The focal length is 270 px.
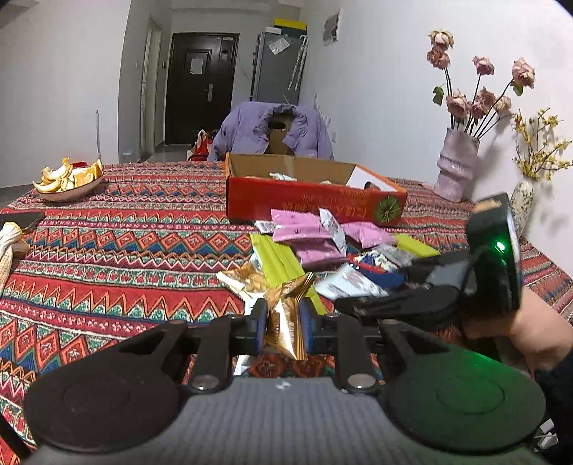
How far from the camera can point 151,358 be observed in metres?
0.07

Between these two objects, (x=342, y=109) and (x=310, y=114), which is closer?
(x=310, y=114)

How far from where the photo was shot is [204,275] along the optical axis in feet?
0.99

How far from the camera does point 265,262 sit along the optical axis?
11.70 inches

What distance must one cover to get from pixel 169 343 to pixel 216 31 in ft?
16.44

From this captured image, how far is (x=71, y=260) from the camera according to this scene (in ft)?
0.90

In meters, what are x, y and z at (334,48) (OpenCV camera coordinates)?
(0.430, -1.634, 1.850)

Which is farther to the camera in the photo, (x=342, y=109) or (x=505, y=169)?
(x=342, y=109)

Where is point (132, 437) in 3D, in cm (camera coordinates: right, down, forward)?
(-2.9, 3.9, 3.5)

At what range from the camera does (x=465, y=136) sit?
2.129 ft

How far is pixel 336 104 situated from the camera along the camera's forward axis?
6.313 ft

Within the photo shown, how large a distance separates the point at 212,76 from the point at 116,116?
2.44 meters

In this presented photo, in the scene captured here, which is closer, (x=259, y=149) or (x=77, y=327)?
(x=77, y=327)

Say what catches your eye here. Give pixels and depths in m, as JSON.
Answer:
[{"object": "table", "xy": [125, 250], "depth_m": 0.316}, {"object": "gold-and-white snack packet", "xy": [287, 322], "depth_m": 0.125}, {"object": "purple jacket", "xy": [246, 131], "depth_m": 1.257}]

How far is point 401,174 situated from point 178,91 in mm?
4231

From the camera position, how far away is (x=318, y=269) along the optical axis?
345 mm

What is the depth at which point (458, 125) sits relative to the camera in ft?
2.18

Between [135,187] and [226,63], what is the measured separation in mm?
4461
